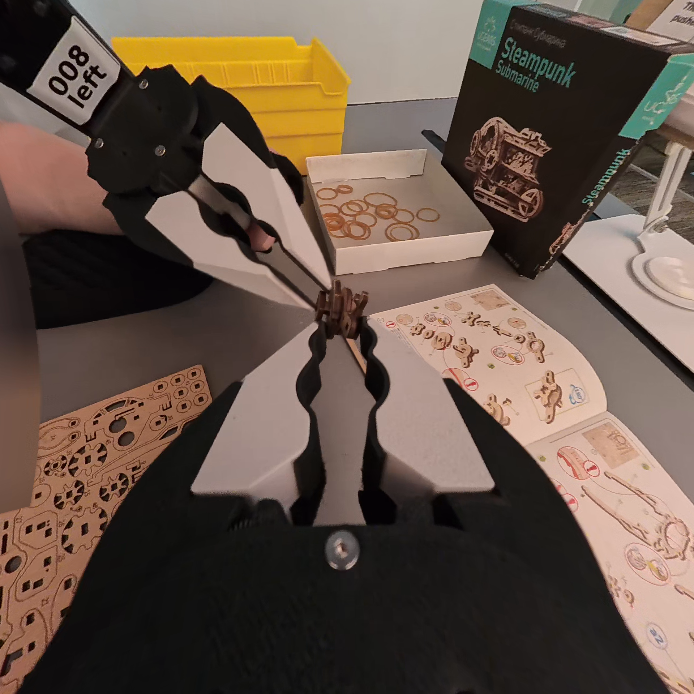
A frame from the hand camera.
Is it the case that pixel (x=663, y=177) lies farther from the camera than pixel (x=450, y=443)? True or false? true
camera to pixel (x=660, y=558) distance pls
Measure in m. 0.175 metres
Which is nearer to us in this shot, the wooden assembly located at (x=339, y=309) or pixel (x=485, y=414)? pixel (x=485, y=414)
Quick one: pixel (x=103, y=345) nearer the lens than pixel (x=423, y=623)? True or false? false
Estimate how far from the lens pixel (x=7, y=72) is. Measure in m. 0.120 metres
